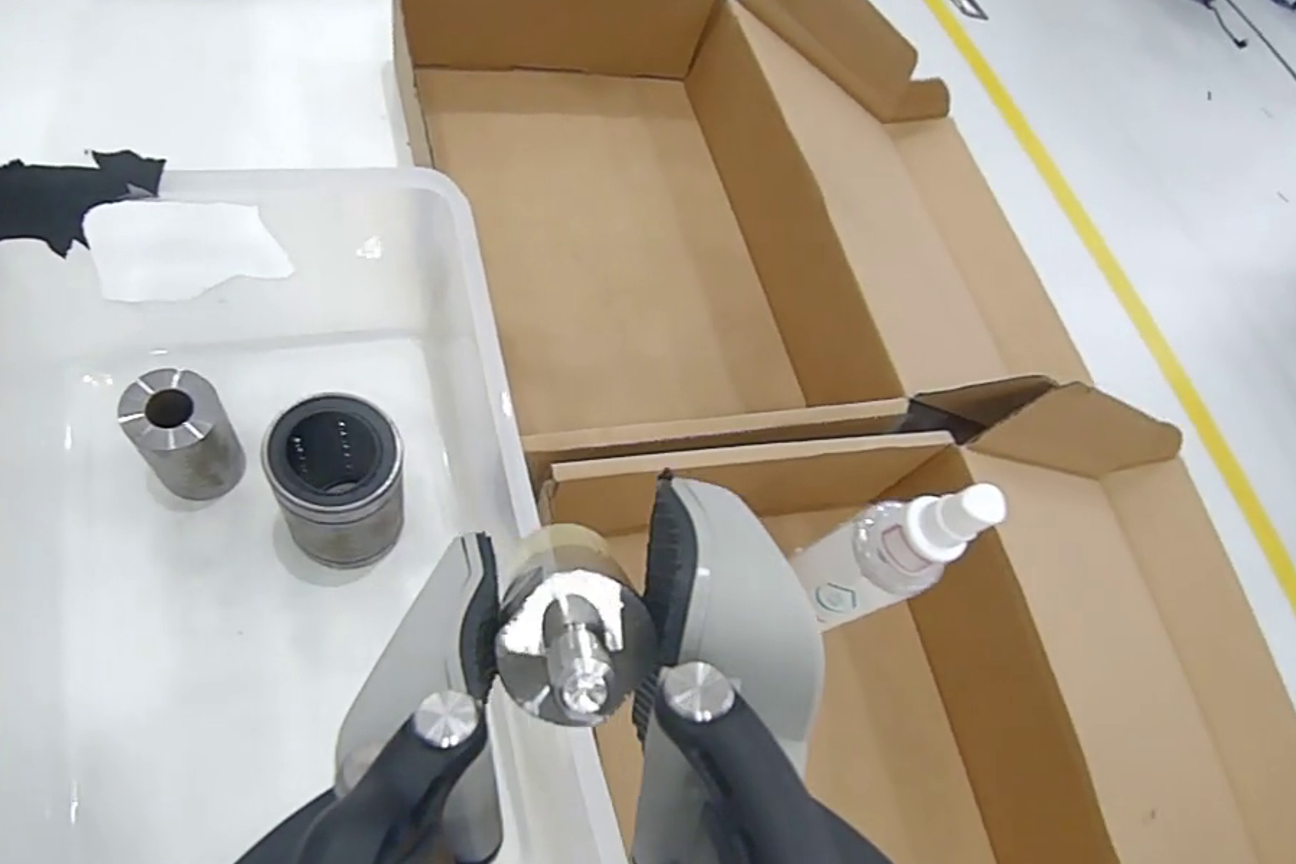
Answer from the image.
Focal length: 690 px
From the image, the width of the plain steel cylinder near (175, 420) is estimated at 36 mm.
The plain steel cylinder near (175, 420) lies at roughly 288 mm from the camera.
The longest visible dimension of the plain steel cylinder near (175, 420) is 58 mm.
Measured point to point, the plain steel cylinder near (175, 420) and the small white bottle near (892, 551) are 299 mm apart.
